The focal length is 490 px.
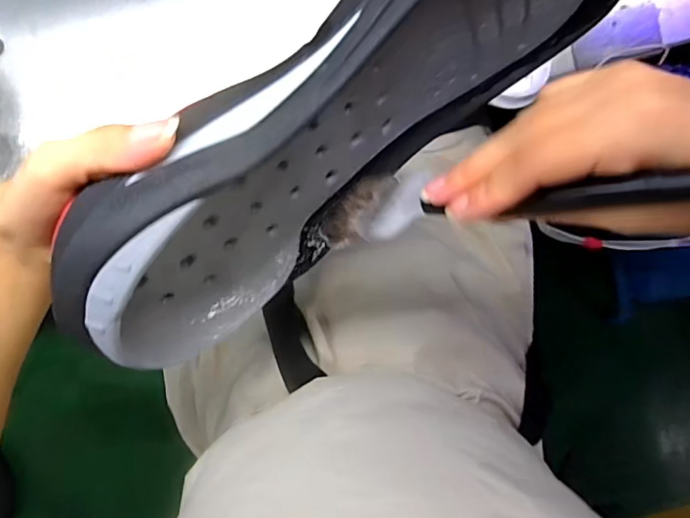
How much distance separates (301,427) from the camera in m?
0.262

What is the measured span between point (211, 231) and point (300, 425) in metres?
0.115

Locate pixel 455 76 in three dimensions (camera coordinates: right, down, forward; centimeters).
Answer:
(6.0, -10.1, 27.0)

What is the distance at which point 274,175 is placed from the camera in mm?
216

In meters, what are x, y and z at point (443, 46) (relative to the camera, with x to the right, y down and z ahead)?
(0.048, -0.106, 0.240)

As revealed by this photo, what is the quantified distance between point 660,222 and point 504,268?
286mm

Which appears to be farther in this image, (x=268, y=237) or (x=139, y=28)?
(x=139, y=28)

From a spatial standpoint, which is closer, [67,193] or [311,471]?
[67,193]

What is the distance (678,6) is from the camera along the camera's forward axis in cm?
47.9

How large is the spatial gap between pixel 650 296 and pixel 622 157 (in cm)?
109.3

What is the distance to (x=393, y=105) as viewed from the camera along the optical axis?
244 millimetres

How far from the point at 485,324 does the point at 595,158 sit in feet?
0.874

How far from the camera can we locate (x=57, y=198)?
18.1 centimetres

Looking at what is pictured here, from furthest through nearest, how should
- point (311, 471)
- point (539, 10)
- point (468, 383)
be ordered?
1. point (468, 383)
2. point (539, 10)
3. point (311, 471)

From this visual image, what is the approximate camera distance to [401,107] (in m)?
0.251

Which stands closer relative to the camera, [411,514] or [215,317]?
[411,514]

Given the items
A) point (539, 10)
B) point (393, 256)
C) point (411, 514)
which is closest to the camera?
point (411, 514)

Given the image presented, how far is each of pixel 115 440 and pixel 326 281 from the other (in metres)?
1.298

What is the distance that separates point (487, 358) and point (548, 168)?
24.5cm

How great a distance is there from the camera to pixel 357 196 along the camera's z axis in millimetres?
256

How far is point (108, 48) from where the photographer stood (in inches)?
18.05

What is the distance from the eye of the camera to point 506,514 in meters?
0.207

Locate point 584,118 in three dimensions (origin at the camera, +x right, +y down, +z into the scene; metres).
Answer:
(0.082, -0.049, 0.173)
